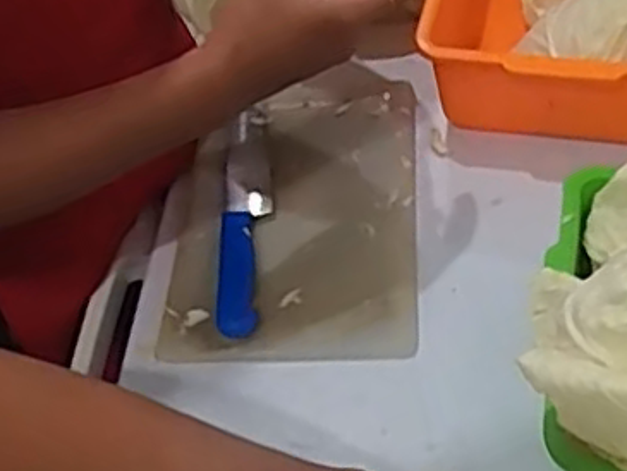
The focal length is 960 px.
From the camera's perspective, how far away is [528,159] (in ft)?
2.787

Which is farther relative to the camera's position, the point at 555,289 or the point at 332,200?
the point at 332,200

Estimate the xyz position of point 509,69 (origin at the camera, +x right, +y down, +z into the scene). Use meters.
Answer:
(0.155, -0.131, 0.757)

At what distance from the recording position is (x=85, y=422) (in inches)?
16.65

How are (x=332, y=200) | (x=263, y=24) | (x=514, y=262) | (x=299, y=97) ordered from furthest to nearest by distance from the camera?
1. (x=299, y=97)
2. (x=332, y=200)
3. (x=514, y=262)
4. (x=263, y=24)

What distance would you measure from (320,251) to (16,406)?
1.250ft

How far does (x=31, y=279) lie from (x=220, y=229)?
15.0 cm

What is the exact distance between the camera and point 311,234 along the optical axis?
2.553 ft

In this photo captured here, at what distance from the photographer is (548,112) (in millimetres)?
807

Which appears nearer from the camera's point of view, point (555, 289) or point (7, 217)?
point (555, 289)

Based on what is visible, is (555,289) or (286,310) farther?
(286,310)

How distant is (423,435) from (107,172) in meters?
0.275

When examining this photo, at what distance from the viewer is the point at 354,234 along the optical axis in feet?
2.535

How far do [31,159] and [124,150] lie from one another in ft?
0.186

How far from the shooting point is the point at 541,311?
56.7cm

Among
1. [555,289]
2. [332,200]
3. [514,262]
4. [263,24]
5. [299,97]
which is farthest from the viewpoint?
[299,97]

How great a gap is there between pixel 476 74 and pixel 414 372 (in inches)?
10.19

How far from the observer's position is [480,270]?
0.727m

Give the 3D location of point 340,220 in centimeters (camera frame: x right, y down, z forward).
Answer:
(2.3, -1.2, 78.1)

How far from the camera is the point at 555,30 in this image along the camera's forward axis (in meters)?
0.778

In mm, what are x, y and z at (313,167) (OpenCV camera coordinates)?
(0, -58, 828)

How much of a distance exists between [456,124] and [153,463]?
0.496 m

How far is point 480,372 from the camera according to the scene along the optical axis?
659mm
